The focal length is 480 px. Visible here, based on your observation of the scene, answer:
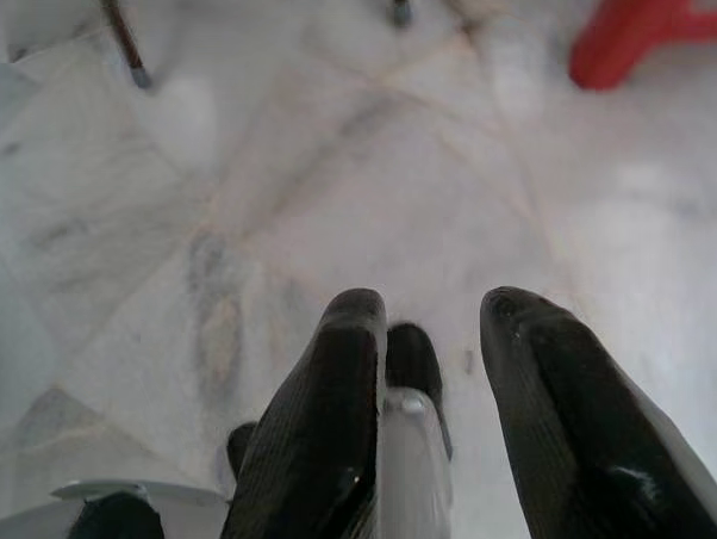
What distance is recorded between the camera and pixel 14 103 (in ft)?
2.833

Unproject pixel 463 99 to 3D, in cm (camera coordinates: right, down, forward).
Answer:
(14.8, -23.7, 67.2)

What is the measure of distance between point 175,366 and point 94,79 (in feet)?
1.709

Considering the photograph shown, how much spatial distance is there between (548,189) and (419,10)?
320mm

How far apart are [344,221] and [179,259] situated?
0.839 ft

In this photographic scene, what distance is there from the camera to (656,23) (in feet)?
1.662

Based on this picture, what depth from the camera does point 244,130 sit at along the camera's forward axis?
72.9 cm

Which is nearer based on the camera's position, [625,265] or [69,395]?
[625,265]

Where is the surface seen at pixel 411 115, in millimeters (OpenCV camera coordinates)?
(76, -218, 682)

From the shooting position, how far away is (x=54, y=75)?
854 mm

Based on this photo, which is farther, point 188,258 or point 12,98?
point 12,98

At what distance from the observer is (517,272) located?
637 millimetres

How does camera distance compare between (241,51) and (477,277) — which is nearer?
(477,277)

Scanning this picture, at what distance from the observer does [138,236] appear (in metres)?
0.741

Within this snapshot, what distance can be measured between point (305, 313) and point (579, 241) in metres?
0.381

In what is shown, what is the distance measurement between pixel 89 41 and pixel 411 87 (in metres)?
0.584

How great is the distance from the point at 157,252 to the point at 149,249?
1.5cm

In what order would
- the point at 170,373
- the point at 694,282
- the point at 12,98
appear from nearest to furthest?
the point at 694,282, the point at 170,373, the point at 12,98

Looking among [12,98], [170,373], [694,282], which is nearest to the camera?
[694,282]

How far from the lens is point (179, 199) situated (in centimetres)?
73.3

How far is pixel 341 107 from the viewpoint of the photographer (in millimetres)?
702

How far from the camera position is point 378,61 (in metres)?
0.699

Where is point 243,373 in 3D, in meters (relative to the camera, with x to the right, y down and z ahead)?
(-0.163, 0.149, 0.687)
